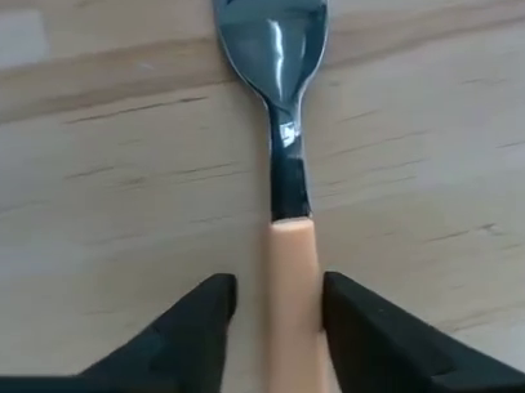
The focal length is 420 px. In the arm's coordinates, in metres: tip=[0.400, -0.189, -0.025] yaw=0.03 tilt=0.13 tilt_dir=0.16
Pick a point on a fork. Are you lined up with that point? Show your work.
Fork: at (285, 244)
Going straight down, the gripper lands at: (278, 292)
Error right in the image ≈ -0.002 m
Error up in the image ≈ 0.020 m
Image right, in the arm's axes = (cos(yaw), sin(yaw)) = (cos(0.03), sin(0.03)) = (1.000, 0.030)
Image up, in the arm's axes = (-sin(yaw), cos(yaw)) = (-0.030, 1.000)
Move = error right × image right + error up × image up = -0.002 × (1.000, 0.030) + 0.020 × (-0.030, 1.000) = (-0.003, 0.020) m
New position = tip + move = (0.400, -0.189) + (-0.003, 0.020) = (0.397, -0.169) m
Length of the move = √((-0.003)² + 0.020²) = 0.02022 m
Lined up (within 0.02 m)? 0.02022 ≥ 0.02, so no
